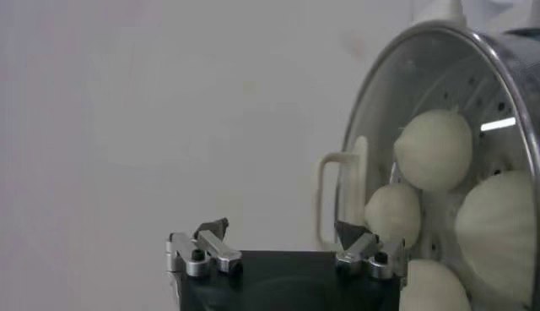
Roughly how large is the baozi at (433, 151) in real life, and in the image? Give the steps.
True size ≈ 7.5 cm
Opposite edges: (433, 110), (433, 192)
Size in pixels = 192 - 110 = 82 px
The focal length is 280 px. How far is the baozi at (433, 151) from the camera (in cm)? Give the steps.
Distance from the camera = focal length · true size / size in pixels = 280 · 7.5 / 82 = 25.6 cm
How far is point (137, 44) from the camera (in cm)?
60.7
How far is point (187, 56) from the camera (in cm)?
61.1
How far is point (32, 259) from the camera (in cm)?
53.1
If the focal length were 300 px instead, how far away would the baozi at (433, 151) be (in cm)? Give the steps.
Distance from the camera = focal length · true size / size in pixels = 300 · 7.5 / 82 = 27.4 cm
